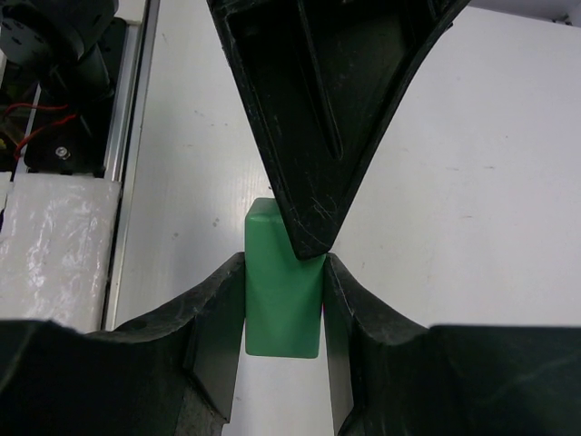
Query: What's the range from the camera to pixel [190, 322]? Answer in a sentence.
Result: The range from the camera to pixel [190, 322] is 7.6 centimetres.
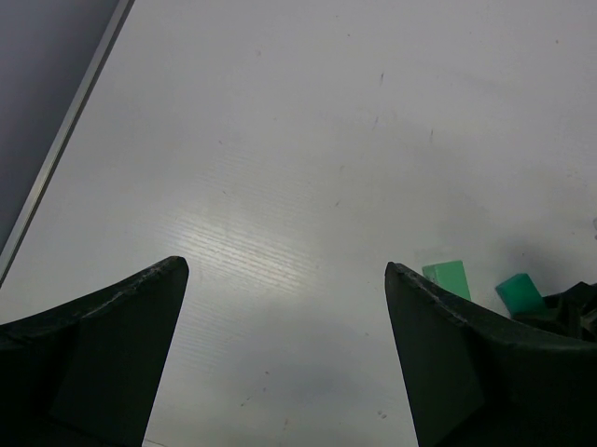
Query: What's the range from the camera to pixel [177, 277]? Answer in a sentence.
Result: The range from the camera to pixel [177, 277] is 14.2 centimetres.
